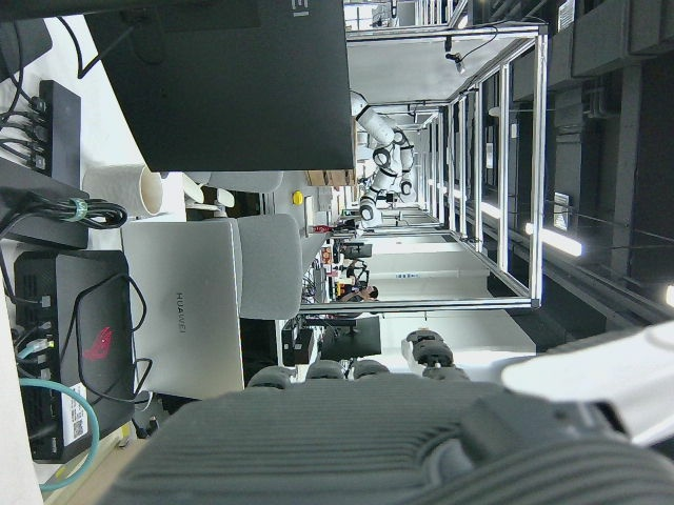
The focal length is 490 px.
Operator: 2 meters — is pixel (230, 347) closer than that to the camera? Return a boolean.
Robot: true
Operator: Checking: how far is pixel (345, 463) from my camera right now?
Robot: 0.083 meters
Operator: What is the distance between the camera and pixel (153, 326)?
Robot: 0.837 meters
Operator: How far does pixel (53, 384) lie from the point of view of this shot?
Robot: 0.556 meters
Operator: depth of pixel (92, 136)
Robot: 0.759 meters
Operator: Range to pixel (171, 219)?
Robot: 0.971 meters
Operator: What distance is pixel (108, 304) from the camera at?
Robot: 0.731 meters
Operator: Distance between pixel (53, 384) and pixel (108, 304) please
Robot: 0.191 meters
